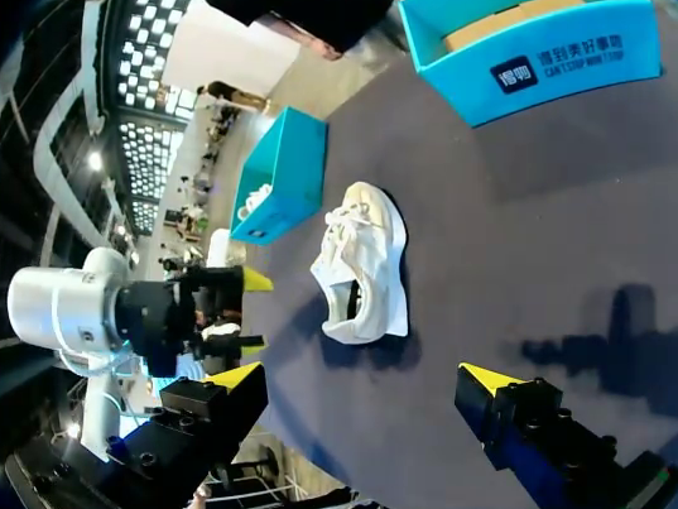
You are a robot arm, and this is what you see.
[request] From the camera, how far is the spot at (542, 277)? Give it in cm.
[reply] Roughly 24 cm from the viewpoint.
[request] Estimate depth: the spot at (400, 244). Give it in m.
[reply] The camera is 0.42 m from the spot at (400, 244).
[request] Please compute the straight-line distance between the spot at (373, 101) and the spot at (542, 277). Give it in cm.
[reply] Straight line: 55 cm.
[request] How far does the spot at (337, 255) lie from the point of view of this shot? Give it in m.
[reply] I'd estimate 0.39 m.
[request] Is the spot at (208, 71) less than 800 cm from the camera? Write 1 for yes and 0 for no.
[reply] 1
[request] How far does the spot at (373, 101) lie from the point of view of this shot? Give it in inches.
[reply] 23 in or so.
